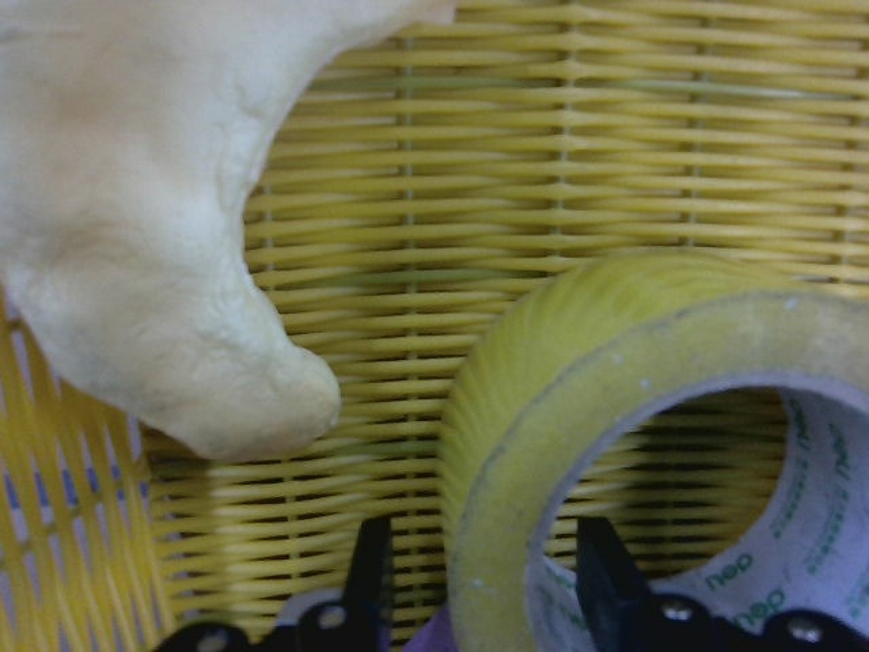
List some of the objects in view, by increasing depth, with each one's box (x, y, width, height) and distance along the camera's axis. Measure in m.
- clear yellow tape roll: [441, 253, 428, 399]; 0.106 m
- yellow woven basket: [0, 0, 869, 652]; 0.146 m

